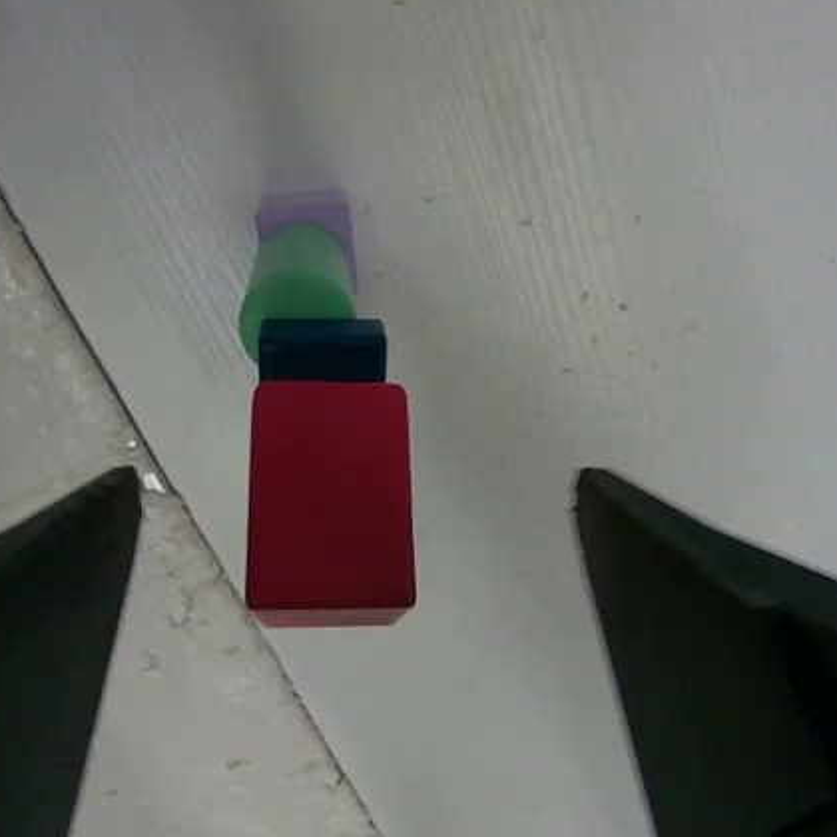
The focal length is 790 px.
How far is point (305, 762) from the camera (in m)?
0.360
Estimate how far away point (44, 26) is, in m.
0.241
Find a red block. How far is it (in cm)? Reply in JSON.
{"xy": [331, 529], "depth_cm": 15.0}
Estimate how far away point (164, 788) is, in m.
0.358
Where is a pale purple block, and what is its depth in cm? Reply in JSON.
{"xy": [323, 208], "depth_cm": 24.2}
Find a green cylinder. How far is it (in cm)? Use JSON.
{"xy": [301, 279], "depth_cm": 18.9}
